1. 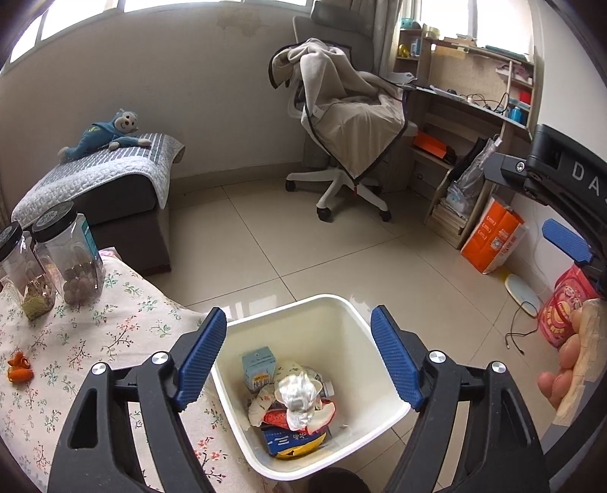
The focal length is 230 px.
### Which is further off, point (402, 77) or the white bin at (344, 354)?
point (402, 77)

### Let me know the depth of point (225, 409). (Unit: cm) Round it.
21 cm

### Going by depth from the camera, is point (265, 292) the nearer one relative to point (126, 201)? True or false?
false

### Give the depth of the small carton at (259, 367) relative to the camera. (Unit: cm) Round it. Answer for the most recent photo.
33 cm

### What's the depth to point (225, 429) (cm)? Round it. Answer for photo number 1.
20 cm

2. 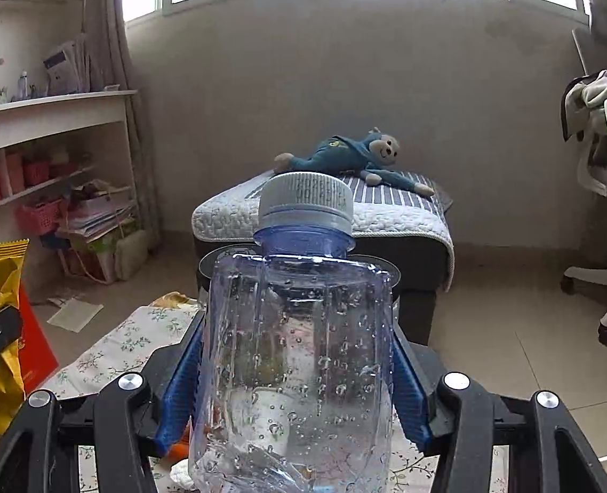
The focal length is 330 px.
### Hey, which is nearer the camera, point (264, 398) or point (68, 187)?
point (264, 398)

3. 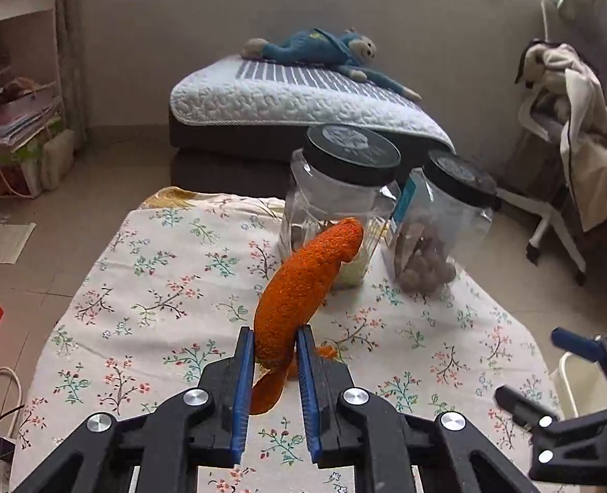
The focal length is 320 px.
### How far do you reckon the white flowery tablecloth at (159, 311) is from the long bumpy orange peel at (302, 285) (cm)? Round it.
24 cm

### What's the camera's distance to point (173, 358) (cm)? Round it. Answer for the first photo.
7 cm

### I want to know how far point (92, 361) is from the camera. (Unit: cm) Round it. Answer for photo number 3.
24 cm

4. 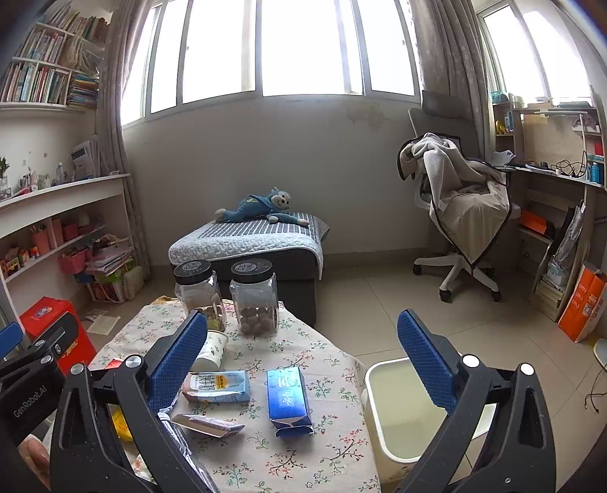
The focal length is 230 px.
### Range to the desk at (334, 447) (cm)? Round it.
25 cm

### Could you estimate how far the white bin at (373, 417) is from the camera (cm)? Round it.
29 cm

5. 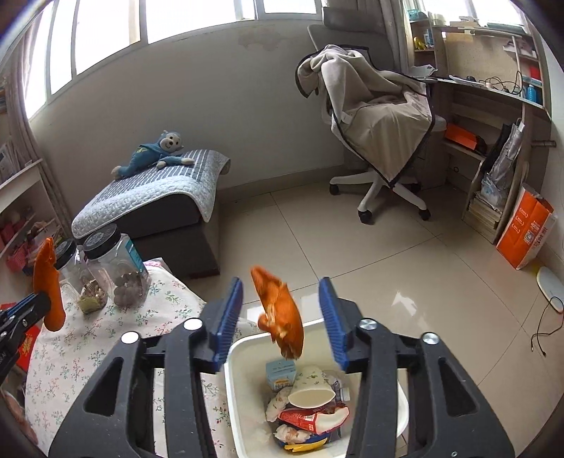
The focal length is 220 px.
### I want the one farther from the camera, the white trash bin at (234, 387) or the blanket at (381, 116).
the blanket

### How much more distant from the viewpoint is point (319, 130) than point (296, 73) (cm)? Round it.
37 cm

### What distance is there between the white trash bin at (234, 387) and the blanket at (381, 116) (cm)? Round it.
83 cm

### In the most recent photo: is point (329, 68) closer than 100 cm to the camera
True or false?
true

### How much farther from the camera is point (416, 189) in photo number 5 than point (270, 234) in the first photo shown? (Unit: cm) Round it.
21 cm

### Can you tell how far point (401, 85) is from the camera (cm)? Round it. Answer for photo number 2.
102 cm

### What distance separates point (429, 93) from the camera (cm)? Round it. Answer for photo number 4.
105 cm

